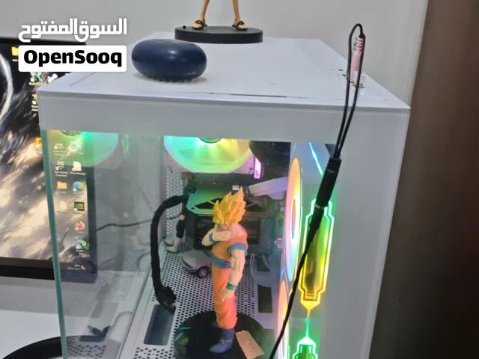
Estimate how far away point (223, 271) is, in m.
0.48
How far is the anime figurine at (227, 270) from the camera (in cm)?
50.6
